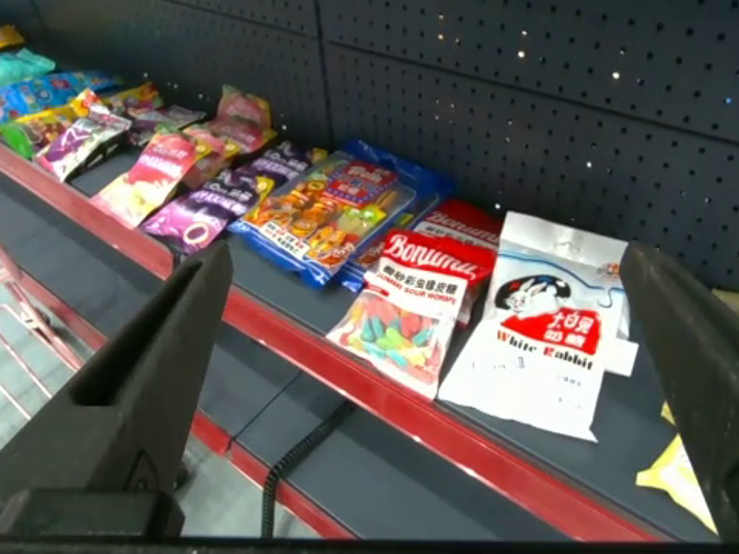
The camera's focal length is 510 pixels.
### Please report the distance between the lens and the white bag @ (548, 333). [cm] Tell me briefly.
Roughly 45.3 centimeters from the viewpoint.

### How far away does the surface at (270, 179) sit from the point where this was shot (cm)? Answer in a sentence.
It's roughly 70.5 centimeters from the lens.

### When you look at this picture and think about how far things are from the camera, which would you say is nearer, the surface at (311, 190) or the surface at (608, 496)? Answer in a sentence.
The surface at (608, 496) is nearer.

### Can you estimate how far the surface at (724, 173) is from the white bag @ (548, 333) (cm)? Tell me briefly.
About 23.0 centimeters apart.

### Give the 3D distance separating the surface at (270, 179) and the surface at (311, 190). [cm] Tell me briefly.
~8.5 centimeters

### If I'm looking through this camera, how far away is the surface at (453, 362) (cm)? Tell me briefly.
Depth: 47.9 centimeters.

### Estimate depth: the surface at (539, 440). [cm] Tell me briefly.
About 43.0 centimeters.

